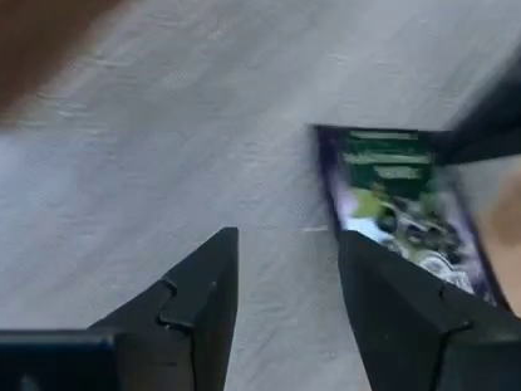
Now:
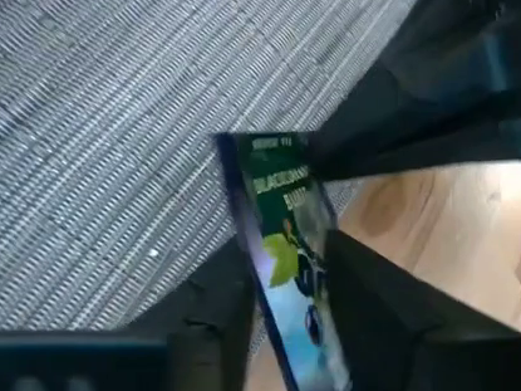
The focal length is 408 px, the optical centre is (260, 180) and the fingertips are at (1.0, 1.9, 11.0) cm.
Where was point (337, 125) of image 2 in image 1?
[457, 118]
